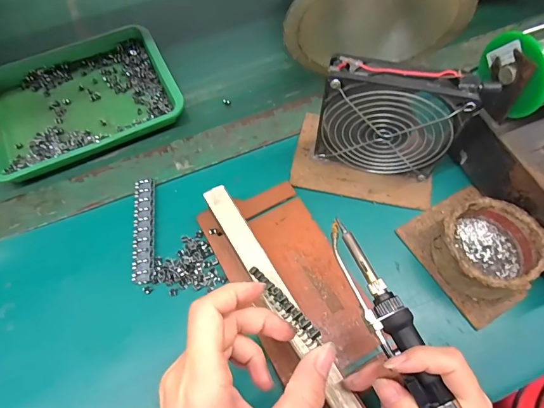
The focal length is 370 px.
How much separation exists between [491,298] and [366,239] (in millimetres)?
117

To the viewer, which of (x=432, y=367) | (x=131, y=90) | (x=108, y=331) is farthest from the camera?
(x=131, y=90)

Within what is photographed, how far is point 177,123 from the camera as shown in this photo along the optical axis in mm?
432

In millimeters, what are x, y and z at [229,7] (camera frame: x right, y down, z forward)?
(-68, -316, 598)

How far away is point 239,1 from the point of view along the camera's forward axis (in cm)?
59.8

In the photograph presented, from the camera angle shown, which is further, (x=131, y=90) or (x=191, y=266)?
(x=131, y=90)

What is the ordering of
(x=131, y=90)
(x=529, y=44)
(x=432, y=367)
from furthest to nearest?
(x=131, y=90)
(x=529, y=44)
(x=432, y=367)

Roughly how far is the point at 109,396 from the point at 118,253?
0.399 ft

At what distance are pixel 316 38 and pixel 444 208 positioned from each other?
22.3cm

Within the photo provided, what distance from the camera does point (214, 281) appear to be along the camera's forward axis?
0.340 metres

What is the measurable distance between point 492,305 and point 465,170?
139 millimetres

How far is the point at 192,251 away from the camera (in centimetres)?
35.2

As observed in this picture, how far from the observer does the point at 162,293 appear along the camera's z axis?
0.337 meters

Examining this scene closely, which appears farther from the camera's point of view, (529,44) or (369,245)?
(369,245)

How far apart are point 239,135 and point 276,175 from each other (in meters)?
0.068

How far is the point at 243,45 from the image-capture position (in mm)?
636

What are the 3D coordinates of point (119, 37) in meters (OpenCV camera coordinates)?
(-0.197, -0.216, 0.480)

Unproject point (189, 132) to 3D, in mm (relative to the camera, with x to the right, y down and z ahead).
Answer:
(-94, -82, 425)

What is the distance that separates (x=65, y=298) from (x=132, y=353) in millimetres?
84

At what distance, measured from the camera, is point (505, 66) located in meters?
0.306

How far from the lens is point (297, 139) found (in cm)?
41.4

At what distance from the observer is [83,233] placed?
36.6 centimetres
